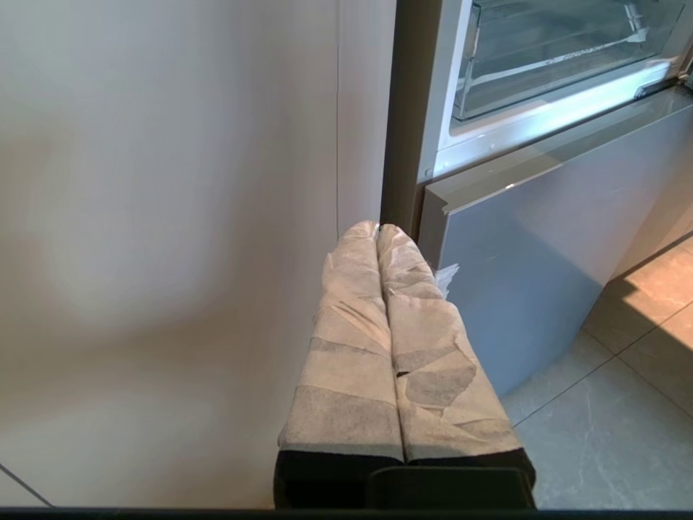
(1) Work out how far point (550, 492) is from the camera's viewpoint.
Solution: 43.5in
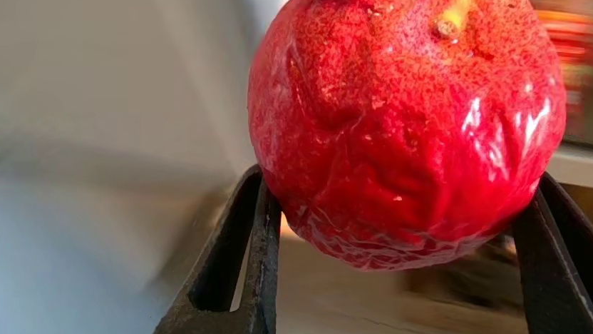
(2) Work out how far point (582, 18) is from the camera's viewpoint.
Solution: 20.5in
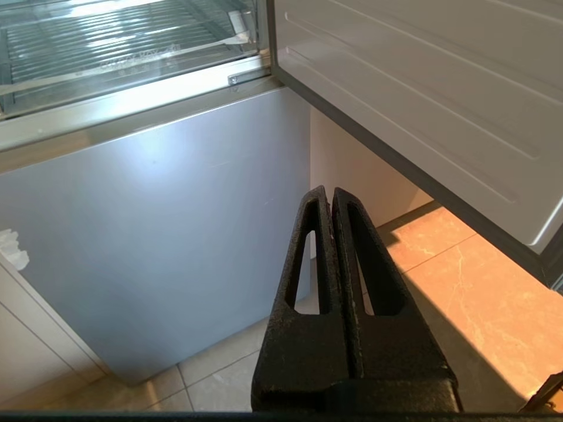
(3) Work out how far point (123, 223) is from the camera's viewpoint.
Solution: 29.0in
